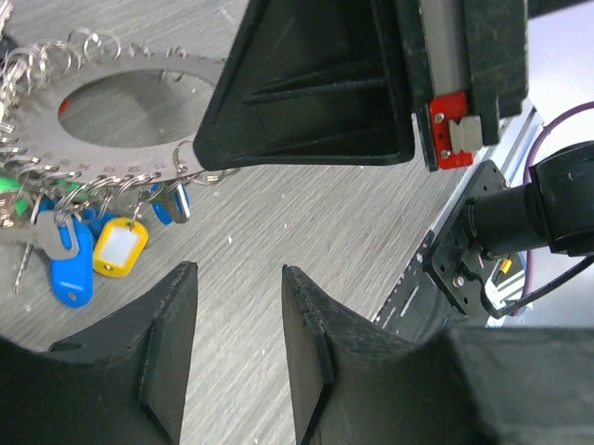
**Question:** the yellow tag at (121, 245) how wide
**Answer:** 0.022 m

